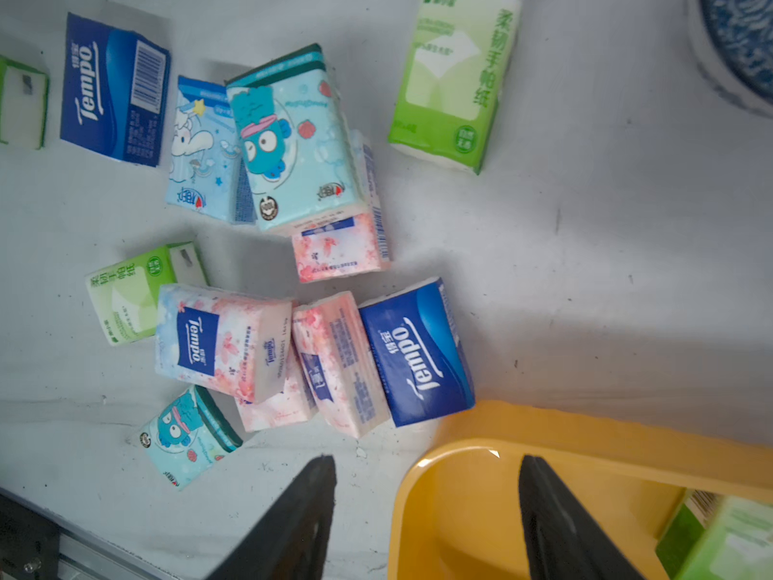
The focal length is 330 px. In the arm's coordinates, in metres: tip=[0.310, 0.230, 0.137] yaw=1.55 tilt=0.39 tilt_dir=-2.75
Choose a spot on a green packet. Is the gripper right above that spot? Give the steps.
Green packet: at (466, 31)
Going straight down, the gripper lands at: (455, 367)
Gap right in the image ≈ 0.004 m
Gap up in the image ≈ 0.161 m
Image right, in the arm's axes = (cos(yaw), sin(yaw)) = (cos(1.55), sin(1.55)) = (0.021, 1.000)
Image up, in the arm's axes = (-sin(yaw), cos(yaw)) = (-1.000, 0.021)
Move = gap right × image right + gap up × image up = 0.004 × (0.021, 1.000) + 0.161 × (-1.000, 0.021) = (-0.161, 0.007) m
Target = tip + move = (0.310, 0.230) + (-0.161, 0.007) = (0.149, 0.237) m
Distance to move = √((-0.161)² + 0.007²) = 0.161 m
Lined up (within 0.02 m)? 0.161 ≥ 0.02, so no
